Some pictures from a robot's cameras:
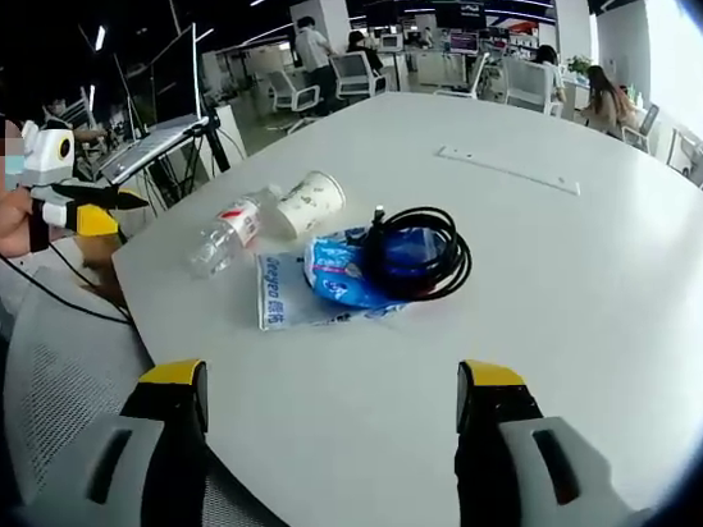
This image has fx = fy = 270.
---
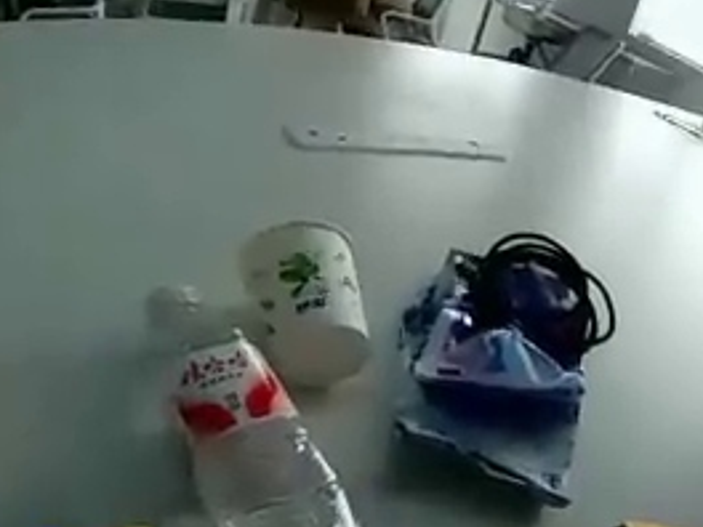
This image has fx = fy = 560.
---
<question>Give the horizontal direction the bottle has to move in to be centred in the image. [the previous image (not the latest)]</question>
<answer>right</answer>
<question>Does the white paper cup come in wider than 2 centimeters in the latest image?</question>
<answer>yep</answer>
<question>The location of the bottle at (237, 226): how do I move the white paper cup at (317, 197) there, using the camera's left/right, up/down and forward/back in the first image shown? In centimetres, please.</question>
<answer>left 10.3, down 3.5, back 0.2</answer>
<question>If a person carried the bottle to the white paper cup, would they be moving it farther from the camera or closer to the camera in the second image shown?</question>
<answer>farther</answer>
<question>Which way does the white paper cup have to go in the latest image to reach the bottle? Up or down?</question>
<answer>down</answer>
